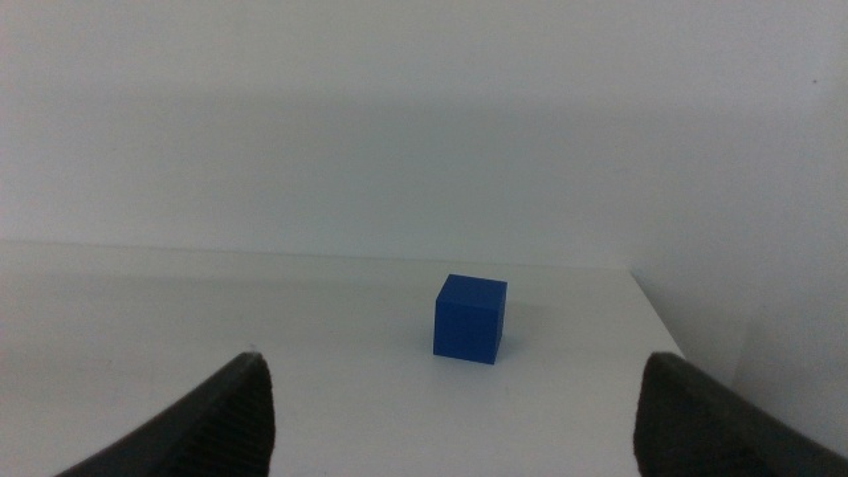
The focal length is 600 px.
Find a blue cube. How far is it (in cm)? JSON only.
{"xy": [472, 297], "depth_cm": 46.9}
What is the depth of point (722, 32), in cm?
55.8
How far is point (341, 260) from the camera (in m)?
0.66
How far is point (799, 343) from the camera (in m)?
0.58
